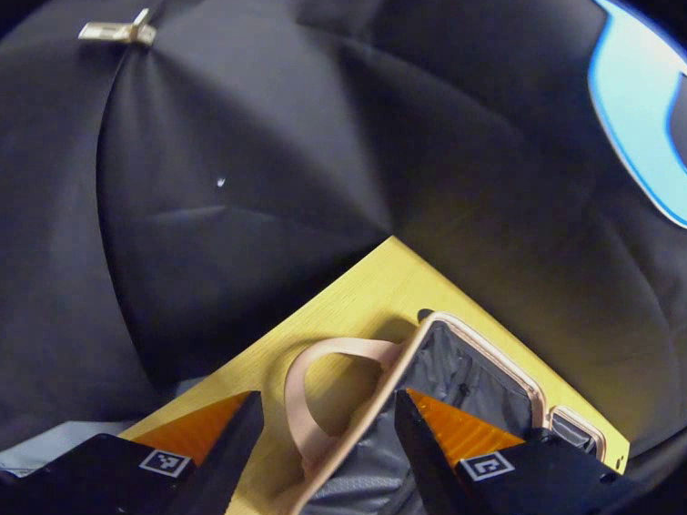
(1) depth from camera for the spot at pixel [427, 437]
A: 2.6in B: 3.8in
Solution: B
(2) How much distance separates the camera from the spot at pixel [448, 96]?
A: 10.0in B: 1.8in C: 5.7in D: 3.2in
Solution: A
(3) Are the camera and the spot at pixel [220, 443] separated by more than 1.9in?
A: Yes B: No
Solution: A
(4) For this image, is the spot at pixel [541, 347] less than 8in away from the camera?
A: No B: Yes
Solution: A
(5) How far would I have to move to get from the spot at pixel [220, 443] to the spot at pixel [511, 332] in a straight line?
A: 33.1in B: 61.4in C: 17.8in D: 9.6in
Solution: C
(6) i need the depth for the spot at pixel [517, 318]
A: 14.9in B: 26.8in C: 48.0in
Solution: A
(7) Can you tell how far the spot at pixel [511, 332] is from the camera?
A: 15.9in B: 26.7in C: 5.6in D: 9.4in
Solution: A
